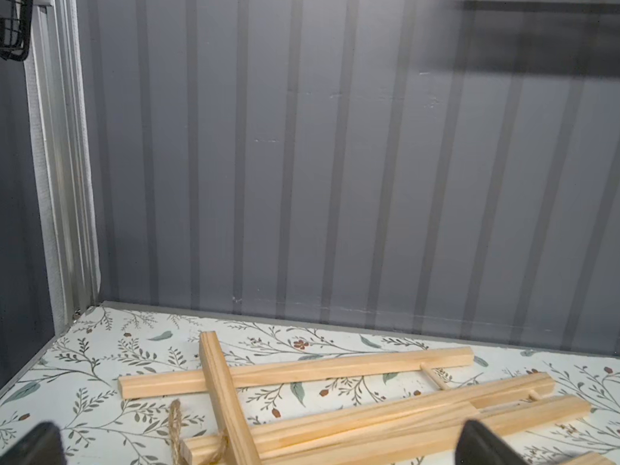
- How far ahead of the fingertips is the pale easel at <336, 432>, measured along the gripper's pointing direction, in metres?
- Approximately 0.142m.
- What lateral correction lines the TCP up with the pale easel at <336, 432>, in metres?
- 0.062m right.
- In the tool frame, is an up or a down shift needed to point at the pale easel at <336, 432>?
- Down.
